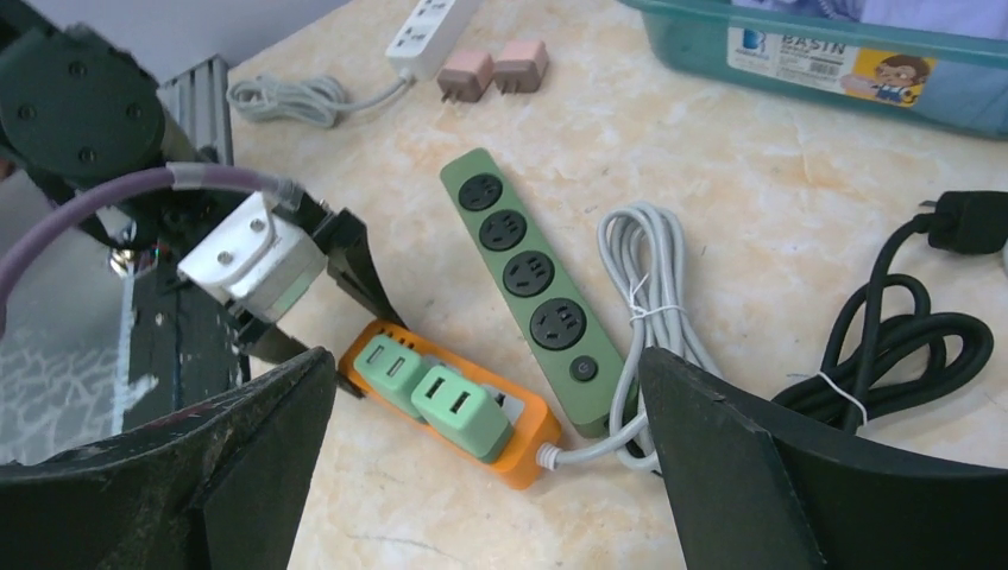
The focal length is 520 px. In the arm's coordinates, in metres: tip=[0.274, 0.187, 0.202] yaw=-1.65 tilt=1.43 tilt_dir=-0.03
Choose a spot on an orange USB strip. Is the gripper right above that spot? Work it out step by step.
Orange USB strip: at (516, 468)
Going straight down, the gripper lands at: (581, 485)
Error right in the picture ≈ -0.028 m
Error up in the picture ≈ 0.001 m
Picture right, in the arm's axes = (cos(yaw), sin(yaw)) = (cos(-1.65), sin(-1.65)) = (-0.079, -0.997)
Picture up, in the arm's axes = (-sin(yaw), cos(yaw)) = (0.997, -0.079)
Move = error right × picture right + error up × picture up = -0.028 × (-0.079, -0.997) + 0.001 × (0.997, -0.079) = (0.003, 0.028) m
Goal = tip + move = (0.274, 0.187) + (0.003, 0.028) = (0.277, 0.215) m
Distance to move = √(0.003² + 0.028²) = 0.028 m
Lined up (within 0.02 m)? 0.028 ≥ 0.02, so no
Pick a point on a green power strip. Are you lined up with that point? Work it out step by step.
Green power strip: at (575, 353)
Going straight down, the gripper lands at: (581, 485)
Error right in the picture ≈ 0.006 m
Error up in the picture ≈ 0.072 m
Picture right, in the arm's axes = (cos(yaw), sin(yaw)) = (cos(-1.65), sin(-1.65)) = (-0.079, -0.997)
Picture up, in the arm's axes = (-sin(yaw), cos(yaw)) = (0.997, -0.079)
Move = error right × picture right + error up × picture up = 0.006 × (-0.079, -0.997) + 0.072 × (0.997, -0.079) = (0.071, -0.012) m
Goal = tip + move = (0.274, 0.187) + (0.071, -0.012) = (0.345, 0.175) m
Distance to move = √(0.071² + (-0.012)²) = 0.072 m
Lined up (within 0.02 m)? 0.072 ≥ 0.02, so no
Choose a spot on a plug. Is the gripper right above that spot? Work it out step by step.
Plug: at (968, 230)
Going straight down, the gripper lands at: (581, 485)
Error right in the picture ≈ 0.230 m
Error up in the picture ≈ 0.116 m
Picture right, in the arm's axes = (cos(yaw), sin(yaw)) = (cos(-1.65), sin(-1.65)) = (-0.079, -0.997)
Picture up, in the arm's axes = (-sin(yaw), cos(yaw)) = (0.997, -0.079)
Move = error right × picture right + error up × picture up = 0.230 × (-0.079, -0.997) + 0.116 × (0.997, -0.079) = (0.097, -0.238) m
Goal = tip + move = (0.274, 0.187) + (0.097, -0.238) = (0.371, -0.051) m
Distance to move = √(0.097² + (-0.238)²) = 0.257 m
Lined up (within 0.02 m)? 0.257 ≥ 0.02, so no
